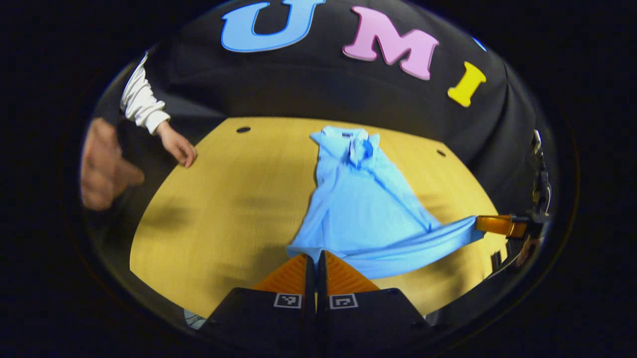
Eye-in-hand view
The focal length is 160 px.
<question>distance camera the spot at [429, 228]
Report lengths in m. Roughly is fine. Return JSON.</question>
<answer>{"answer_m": 0.25}</answer>
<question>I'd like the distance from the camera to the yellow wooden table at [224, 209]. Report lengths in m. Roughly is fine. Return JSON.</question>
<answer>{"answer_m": 0.26}</answer>
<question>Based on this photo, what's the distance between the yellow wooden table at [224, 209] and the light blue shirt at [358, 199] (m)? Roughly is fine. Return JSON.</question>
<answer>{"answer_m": 0.25}</answer>
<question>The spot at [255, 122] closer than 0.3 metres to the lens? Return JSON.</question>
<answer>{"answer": false}</answer>
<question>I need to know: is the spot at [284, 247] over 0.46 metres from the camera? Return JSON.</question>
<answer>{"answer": false}</answer>
